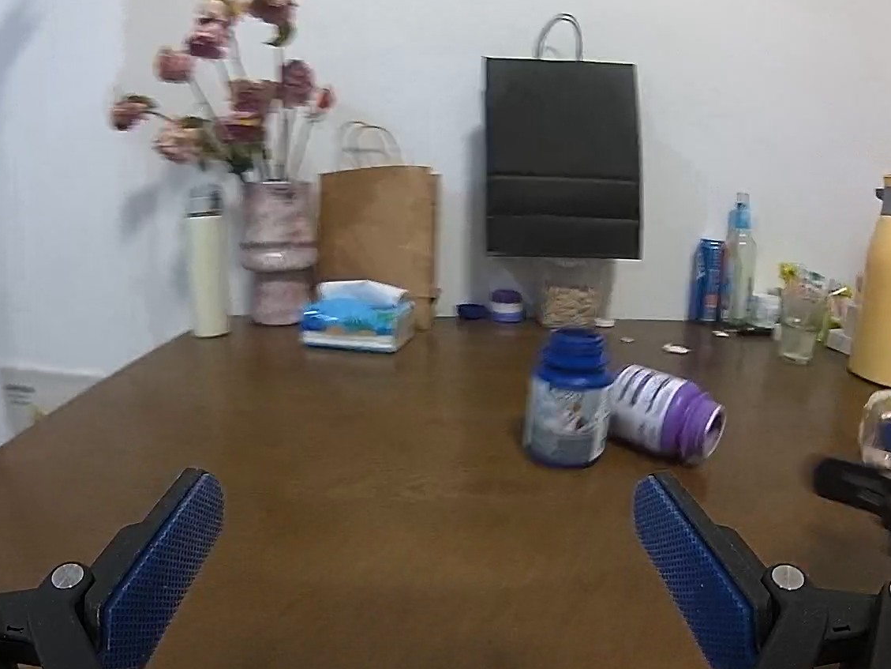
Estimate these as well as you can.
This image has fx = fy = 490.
Imagine someone sliding the small blue-capped jar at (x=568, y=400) over to the brown paper bag at (x=379, y=215). Right or left, in the image?

Left

Does moving the small blue-capped jar to where the brown paper bag at (x=379, y=215) is mean moving it farther from the camera or closer to the camera?

Farther

Please say which way the purple bottle must be moved horizontally for it to be centred in this photo.

Left

Moving the brown paper bag at (x=379, y=215) toward the small blue-capped jar: up or down, as seen in the picture?

Down

To drag the purple bottle across to the brown paper bag at (x=379, y=215), does it go up or down in the image?

Up

